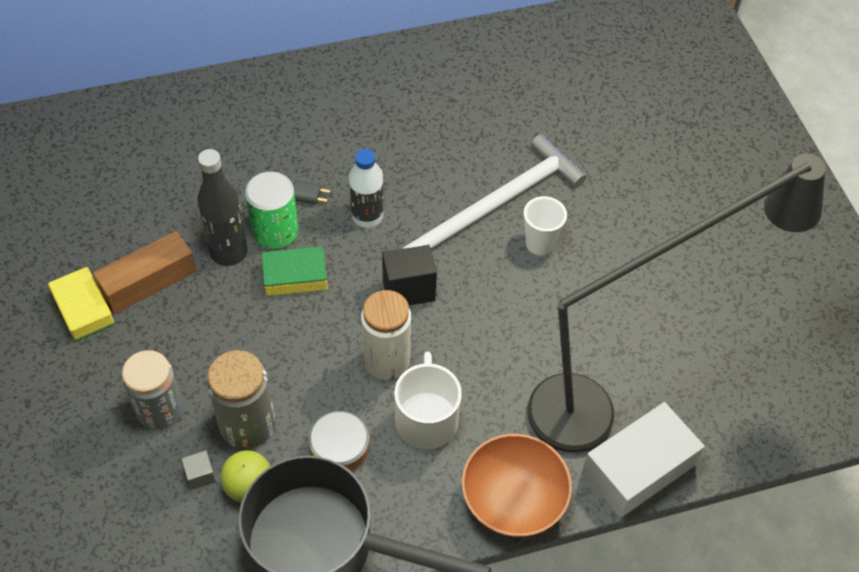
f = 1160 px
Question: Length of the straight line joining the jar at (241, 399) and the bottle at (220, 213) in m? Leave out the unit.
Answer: 0.32

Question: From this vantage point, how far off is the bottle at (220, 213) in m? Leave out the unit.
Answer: 1.72

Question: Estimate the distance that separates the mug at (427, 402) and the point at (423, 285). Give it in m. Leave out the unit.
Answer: 0.18

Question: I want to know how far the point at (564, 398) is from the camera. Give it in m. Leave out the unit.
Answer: 1.70

